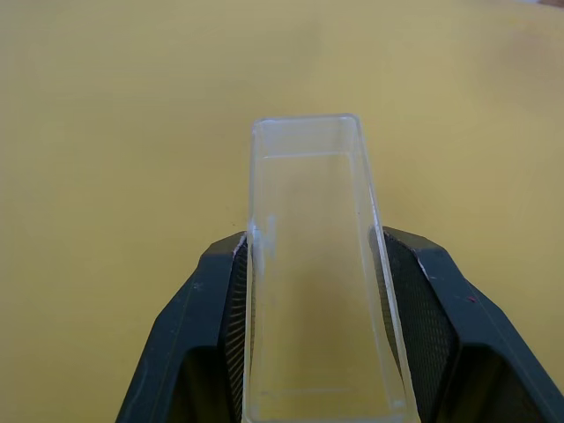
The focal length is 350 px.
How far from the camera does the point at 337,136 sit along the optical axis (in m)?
0.133

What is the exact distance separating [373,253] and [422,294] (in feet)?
0.076

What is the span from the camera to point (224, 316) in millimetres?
63

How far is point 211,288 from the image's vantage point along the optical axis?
0.067 metres

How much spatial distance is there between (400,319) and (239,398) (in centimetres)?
3.9

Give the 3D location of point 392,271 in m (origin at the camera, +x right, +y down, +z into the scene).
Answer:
(0.026, 0.015, 0.084)

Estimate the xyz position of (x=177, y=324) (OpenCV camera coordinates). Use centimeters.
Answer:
(-1.9, 2.0, 6.1)

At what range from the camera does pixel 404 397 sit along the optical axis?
0.251ft

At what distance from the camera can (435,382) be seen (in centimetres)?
6.3

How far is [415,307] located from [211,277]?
42 mm

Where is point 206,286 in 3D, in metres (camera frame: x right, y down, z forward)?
(-0.015, 0.015, 0.068)

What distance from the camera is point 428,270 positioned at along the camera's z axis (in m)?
0.069

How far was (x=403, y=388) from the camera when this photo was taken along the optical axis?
7.2 centimetres

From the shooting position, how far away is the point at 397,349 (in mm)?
79

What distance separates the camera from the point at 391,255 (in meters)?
0.085

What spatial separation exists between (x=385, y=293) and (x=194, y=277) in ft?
0.147
